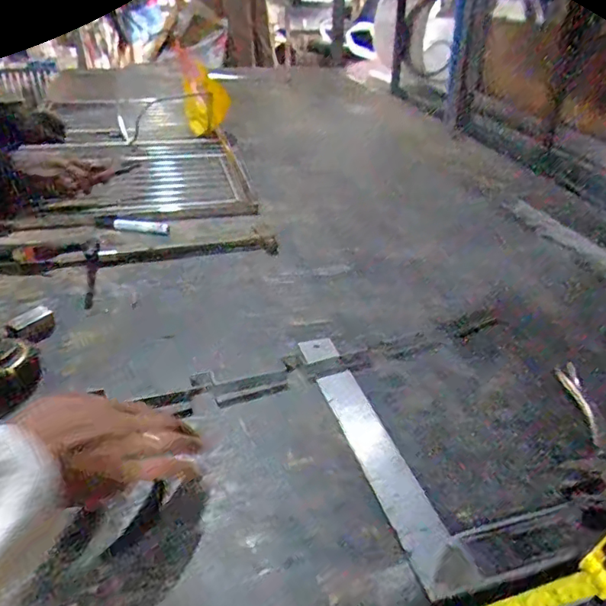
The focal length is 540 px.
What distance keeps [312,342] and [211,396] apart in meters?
0.157

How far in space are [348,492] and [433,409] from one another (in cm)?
16.0

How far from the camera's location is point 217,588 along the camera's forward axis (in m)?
0.416

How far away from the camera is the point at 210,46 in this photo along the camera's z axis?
2447 millimetres

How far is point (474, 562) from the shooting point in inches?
17.21

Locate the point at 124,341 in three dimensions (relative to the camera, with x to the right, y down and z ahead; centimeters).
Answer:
(-22.7, 4.9, 68.7)

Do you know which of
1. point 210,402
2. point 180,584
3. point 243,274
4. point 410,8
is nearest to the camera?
point 180,584

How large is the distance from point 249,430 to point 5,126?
110.6cm

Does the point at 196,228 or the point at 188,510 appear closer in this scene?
the point at 188,510

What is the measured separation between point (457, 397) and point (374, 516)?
0.179 metres

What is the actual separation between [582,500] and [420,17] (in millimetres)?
2527

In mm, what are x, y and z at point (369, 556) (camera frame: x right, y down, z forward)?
(54, 206, 439)

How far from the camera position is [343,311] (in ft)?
2.363

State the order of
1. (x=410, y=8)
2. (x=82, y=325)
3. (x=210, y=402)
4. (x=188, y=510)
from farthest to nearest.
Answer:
(x=410, y=8) → (x=82, y=325) → (x=210, y=402) → (x=188, y=510)

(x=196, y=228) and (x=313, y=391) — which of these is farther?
(x=196, y=228)

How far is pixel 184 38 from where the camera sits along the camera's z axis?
8.064 ft

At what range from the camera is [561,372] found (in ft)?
2.028

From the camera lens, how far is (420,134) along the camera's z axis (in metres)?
1.375

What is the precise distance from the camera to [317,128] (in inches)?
58.91

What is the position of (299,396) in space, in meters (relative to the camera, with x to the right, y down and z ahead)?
(-0.004, 0.102, 0.591)

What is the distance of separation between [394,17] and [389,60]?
0.187 m

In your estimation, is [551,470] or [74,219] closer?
[551,470]

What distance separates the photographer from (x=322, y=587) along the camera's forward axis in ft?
1.373
